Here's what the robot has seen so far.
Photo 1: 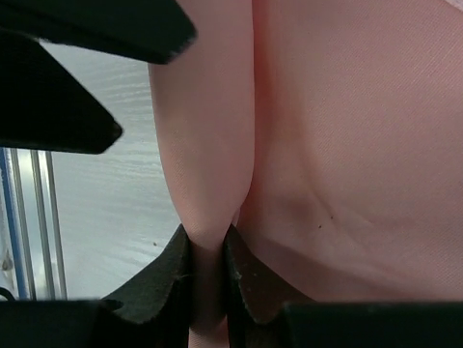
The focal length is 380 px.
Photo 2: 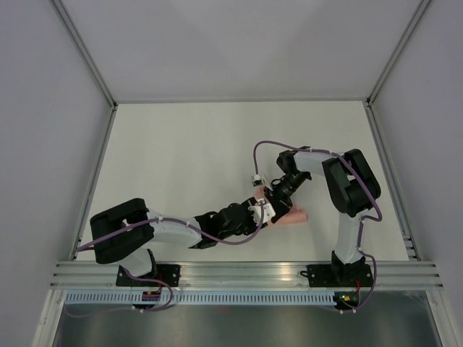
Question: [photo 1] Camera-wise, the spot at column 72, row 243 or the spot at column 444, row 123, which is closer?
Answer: the spot at column 444, row 123

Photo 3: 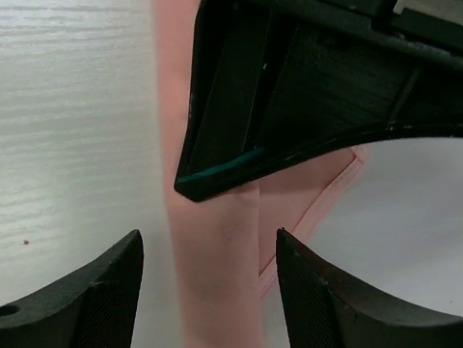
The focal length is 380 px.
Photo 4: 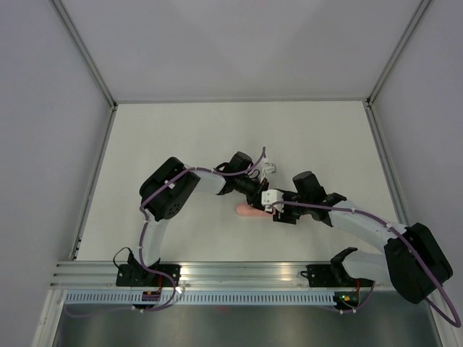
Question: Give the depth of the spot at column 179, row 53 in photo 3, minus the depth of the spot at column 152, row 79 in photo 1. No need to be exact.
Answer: 4 centimeters

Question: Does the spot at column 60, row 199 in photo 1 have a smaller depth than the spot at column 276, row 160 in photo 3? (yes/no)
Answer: no

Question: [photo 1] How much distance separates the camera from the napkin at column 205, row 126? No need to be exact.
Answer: 12 centimeters

